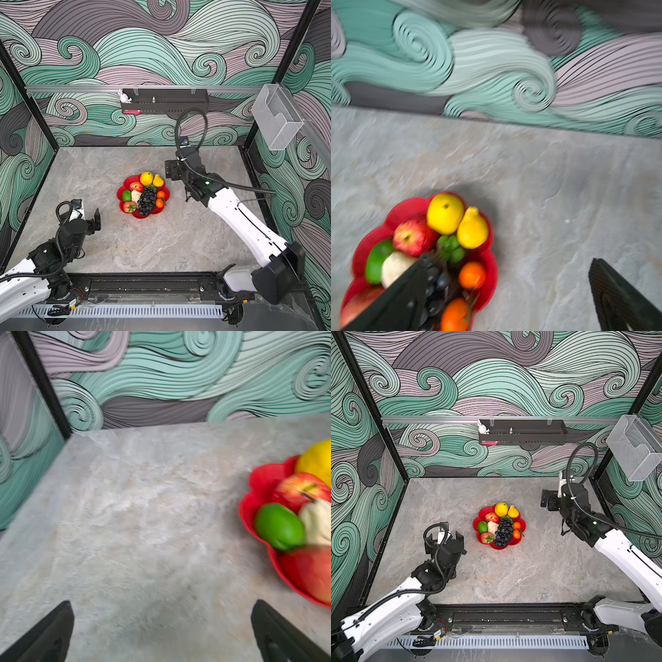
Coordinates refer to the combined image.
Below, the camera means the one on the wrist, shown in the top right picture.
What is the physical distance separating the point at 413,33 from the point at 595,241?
1.935 ft

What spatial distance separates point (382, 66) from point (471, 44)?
10.83 inches

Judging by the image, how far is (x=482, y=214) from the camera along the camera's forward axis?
0.36 meters

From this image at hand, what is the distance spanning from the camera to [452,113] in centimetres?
60.7

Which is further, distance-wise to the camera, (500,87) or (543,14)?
(500,87)

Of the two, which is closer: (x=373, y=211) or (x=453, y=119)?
(x=373, y=211)

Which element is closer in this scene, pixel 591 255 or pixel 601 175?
pixel 591 255

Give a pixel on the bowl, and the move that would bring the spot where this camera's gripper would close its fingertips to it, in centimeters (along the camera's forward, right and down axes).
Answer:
(410,206), offset (29.8, -17.9, 2.9)

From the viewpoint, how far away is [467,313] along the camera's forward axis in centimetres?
27.9

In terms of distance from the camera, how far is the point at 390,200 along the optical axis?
455 mm

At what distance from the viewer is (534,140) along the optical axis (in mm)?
517

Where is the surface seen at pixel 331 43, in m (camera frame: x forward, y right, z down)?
(0.509, -0.427, -0.298)

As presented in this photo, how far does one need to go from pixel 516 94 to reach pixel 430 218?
1.191ft

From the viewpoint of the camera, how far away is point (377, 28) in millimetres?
452

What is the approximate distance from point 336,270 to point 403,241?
0.17 metres

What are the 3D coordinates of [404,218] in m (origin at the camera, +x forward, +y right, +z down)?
(0.389, -0.185, 0.101)

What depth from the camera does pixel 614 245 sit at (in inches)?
14.20

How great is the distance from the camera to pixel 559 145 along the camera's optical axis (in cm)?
49.9
